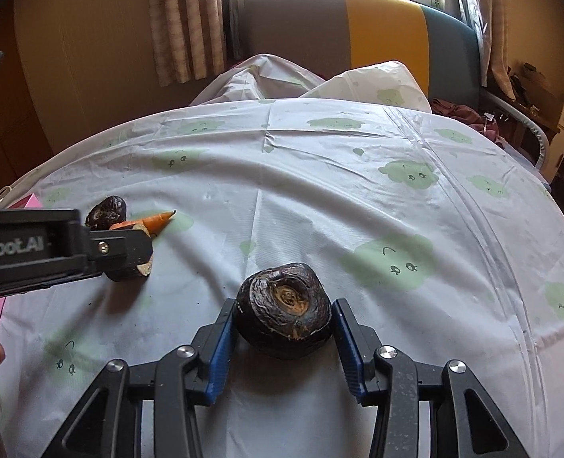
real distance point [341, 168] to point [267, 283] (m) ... 0.15
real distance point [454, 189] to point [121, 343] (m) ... 0.29
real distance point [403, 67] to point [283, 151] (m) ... 0.46
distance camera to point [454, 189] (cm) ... 19
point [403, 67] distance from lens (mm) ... 436
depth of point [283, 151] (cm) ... 24
